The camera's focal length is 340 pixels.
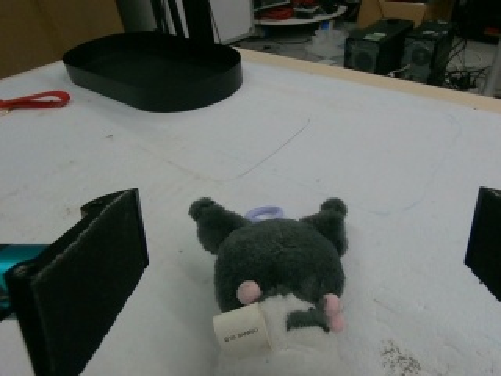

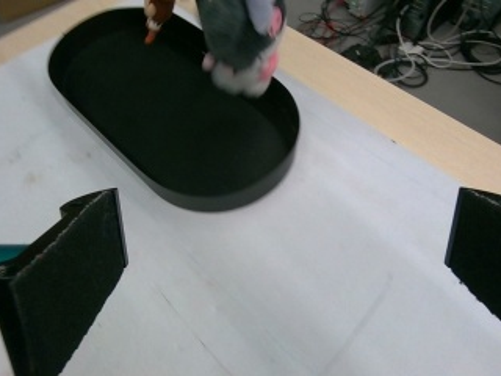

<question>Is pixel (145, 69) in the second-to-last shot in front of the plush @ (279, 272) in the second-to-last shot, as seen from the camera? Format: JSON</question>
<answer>{"value": false}</answer>
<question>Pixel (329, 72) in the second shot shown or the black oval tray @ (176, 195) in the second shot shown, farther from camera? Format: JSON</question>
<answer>{"value": "pixel (329, 72) in the second shot shown"}</answer>
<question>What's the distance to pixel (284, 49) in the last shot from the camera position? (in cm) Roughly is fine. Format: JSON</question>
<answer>{"value_cm": 41}</answer>
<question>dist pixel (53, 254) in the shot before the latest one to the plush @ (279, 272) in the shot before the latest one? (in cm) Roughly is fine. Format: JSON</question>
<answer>{"value_cm": 10}</answer>
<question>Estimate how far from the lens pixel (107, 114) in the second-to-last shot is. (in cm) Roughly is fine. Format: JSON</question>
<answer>{"value_cm": 40}</answer>
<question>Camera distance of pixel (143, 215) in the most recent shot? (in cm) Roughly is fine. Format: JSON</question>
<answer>{"value_cm": 29}</answer>
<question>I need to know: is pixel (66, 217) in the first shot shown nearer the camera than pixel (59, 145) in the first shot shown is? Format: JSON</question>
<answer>{"value": true}</answer>
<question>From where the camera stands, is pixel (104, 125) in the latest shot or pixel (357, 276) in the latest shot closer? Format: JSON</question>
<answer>{"value": "pixel (357, 276) in the latest shot"}</answer>
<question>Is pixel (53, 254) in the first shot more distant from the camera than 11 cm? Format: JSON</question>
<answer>{"value": false}</answer>
